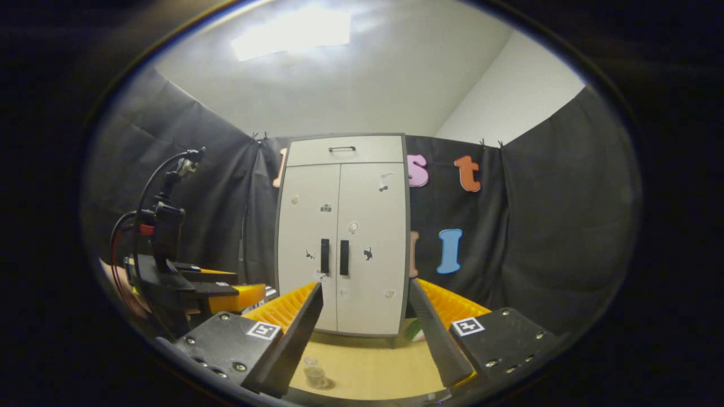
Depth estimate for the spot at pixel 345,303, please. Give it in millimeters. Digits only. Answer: 610
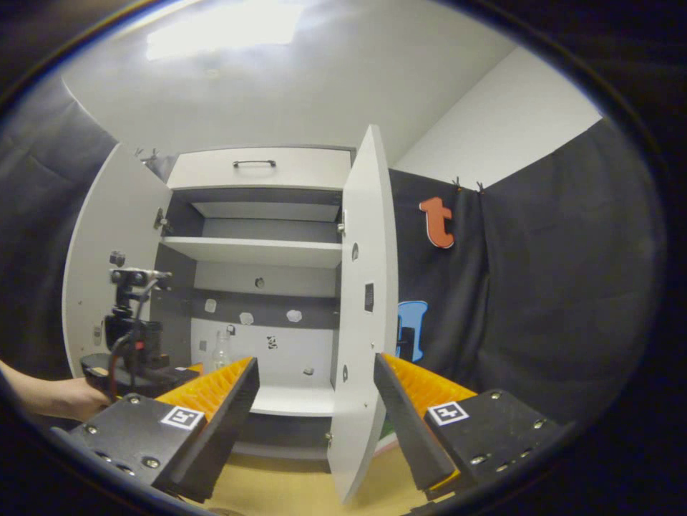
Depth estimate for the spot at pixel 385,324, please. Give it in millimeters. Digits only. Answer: 240
